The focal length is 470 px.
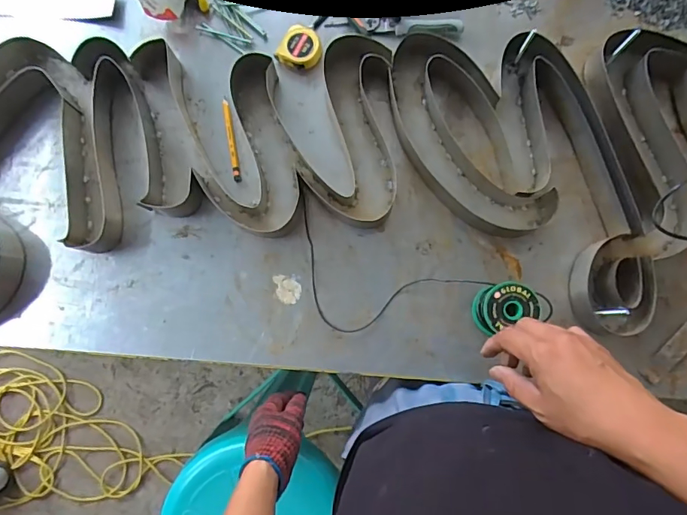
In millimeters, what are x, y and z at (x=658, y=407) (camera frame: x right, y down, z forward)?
(232, 111, 348)

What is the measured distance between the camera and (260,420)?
59.8cm

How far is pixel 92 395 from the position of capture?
1433 millimetres

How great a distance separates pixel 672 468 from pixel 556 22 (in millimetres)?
643

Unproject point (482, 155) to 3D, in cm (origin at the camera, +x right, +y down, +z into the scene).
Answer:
(20.6, -15.1, 69.6)

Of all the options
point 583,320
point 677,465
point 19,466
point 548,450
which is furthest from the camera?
point 19,466

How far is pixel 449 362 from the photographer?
64.8cm

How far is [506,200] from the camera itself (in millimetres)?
679

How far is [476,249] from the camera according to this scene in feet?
2.220

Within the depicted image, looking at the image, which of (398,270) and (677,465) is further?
(398,270)

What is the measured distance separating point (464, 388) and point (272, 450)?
258 mm

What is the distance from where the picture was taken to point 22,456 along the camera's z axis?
1412 millimetres

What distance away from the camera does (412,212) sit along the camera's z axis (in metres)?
0.686

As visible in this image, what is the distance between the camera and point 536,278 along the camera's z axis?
670 millimetres

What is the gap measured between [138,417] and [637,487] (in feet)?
4.575

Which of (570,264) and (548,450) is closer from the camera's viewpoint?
(548,450)

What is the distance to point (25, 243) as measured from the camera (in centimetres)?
70.1

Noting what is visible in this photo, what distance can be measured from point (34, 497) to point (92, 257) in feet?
3.662

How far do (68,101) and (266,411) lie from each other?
0.538 metres

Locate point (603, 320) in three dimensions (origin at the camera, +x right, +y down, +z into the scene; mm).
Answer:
(358, 86, 648)

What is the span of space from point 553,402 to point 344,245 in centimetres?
36.9

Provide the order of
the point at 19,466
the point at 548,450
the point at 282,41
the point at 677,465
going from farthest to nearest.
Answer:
the point at 19,466 → the point at 282,41 → the point at 548,450 → the point at 677,465
